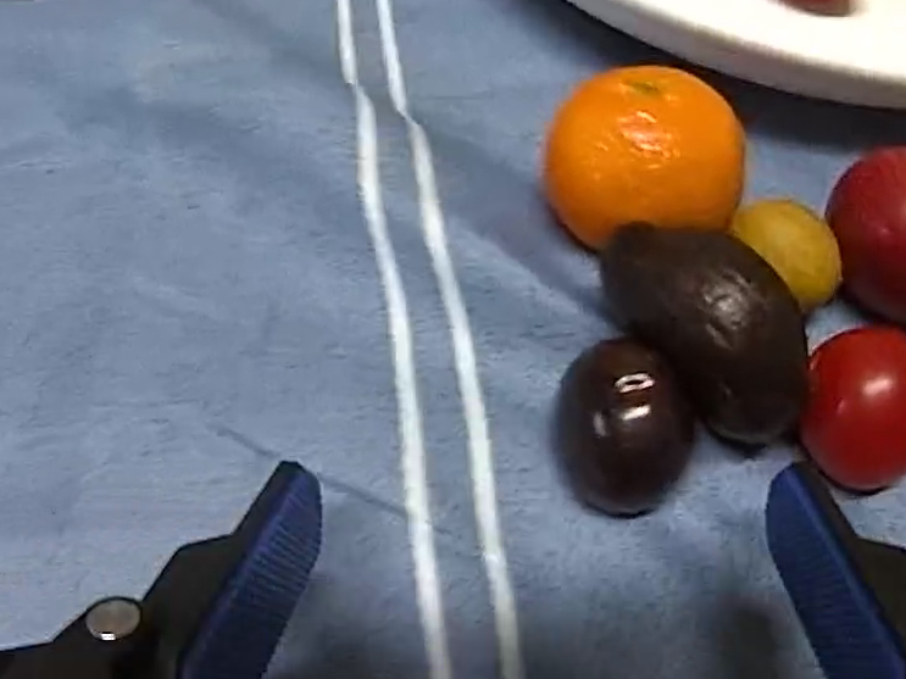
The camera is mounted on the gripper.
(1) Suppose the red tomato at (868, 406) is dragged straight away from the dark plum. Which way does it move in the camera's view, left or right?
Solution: Right
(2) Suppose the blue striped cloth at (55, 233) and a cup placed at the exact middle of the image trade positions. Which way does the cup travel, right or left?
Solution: Left
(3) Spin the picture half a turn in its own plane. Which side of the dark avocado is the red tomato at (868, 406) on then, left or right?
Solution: Left
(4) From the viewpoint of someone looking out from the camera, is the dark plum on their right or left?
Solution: Right
